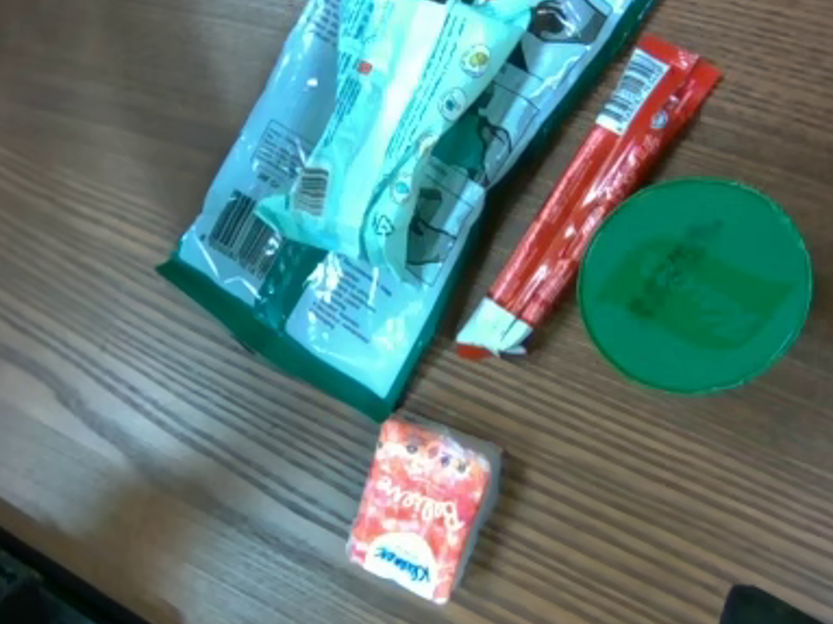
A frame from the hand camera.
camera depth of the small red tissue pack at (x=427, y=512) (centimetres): 32
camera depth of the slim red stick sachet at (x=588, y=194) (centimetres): 29
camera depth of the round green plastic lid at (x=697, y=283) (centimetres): 21
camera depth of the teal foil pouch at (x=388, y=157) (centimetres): 28
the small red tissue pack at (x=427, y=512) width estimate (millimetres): 55
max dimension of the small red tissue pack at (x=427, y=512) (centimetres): 8
